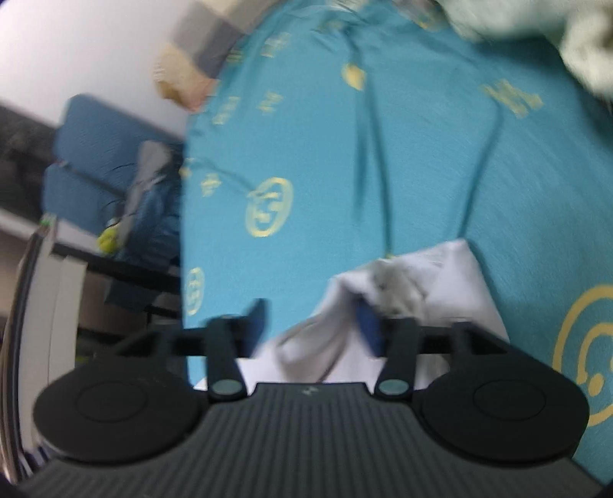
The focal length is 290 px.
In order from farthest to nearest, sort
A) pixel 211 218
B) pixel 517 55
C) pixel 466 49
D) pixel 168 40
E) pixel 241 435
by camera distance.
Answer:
pixel 168 40, pixel 211 218, pixel 466 49, pixel 517 55, pixel 241 435

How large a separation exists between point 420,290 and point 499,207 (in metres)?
0.083

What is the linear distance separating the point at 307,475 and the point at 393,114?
11.07 inches

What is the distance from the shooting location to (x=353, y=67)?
1.010 ft

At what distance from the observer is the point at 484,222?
0.547ft

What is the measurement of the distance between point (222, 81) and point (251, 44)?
0.130 meters

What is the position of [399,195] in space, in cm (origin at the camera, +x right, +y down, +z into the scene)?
(7.0, -3.4, 21.7)

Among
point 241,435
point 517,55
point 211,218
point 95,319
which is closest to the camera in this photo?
point 241,435

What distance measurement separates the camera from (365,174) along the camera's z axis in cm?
24.5

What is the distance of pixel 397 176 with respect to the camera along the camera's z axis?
0.740ft

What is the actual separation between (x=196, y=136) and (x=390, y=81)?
0.581m

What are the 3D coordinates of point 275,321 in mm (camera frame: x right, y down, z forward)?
(-36, 82, 271)

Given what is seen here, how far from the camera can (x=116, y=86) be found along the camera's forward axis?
2.844 ft

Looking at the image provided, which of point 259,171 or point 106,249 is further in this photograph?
point 106,249

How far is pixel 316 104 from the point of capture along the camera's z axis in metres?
0.335

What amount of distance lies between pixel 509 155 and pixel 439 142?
0.061m

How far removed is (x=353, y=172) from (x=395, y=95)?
0.099 meters

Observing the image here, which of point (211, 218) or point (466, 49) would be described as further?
point (211, 218)

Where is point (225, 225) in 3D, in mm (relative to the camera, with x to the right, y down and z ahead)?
(-127, -18, 405)

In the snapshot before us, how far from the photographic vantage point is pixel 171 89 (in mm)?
842

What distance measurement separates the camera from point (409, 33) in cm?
29.4

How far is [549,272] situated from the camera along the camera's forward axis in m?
0.127

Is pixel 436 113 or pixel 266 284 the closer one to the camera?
pixel 436 113
